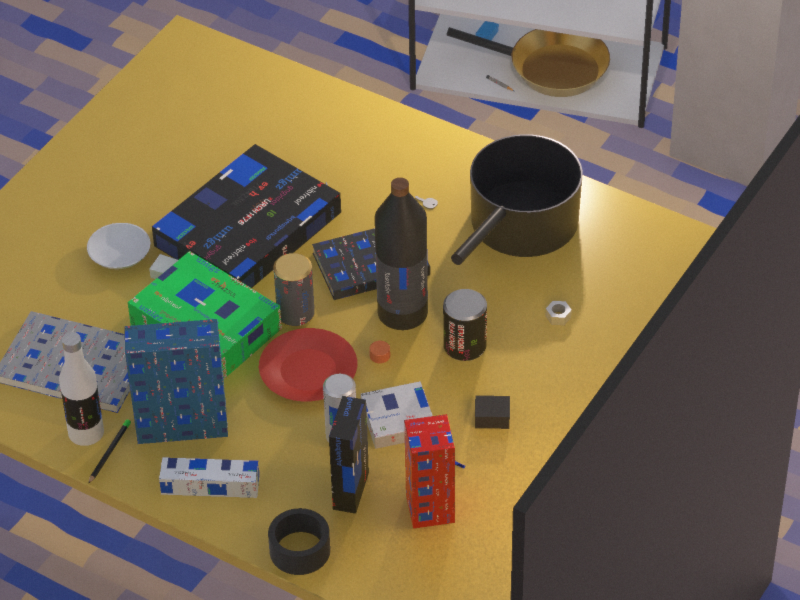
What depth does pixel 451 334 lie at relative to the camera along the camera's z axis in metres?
4.371

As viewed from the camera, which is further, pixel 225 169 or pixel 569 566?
pixel 225 169

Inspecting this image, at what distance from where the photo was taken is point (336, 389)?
13.761 feet

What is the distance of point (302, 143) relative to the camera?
15.731 feet

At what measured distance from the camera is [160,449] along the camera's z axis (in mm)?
4288

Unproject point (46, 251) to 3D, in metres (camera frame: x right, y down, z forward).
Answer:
(-0.634, -0.087, 4.611)

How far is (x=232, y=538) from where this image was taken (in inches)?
163.63

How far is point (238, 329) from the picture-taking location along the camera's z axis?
4.389 metres

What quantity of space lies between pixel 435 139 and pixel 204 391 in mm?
830

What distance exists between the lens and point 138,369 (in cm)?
416.2

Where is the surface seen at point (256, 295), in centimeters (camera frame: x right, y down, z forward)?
(-24.8, -0.8, 444.3)

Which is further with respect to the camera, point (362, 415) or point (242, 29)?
point (242, 29)

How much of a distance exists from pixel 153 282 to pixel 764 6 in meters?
1.795

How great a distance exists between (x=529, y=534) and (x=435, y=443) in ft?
1.372

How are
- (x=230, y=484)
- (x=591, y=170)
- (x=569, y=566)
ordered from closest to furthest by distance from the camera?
1. (x=569, y=566)
2. (x=230, y=484)
3. (x=591, y=170)

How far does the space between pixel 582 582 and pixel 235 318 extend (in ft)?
2.656

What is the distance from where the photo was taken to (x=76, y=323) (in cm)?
446.2
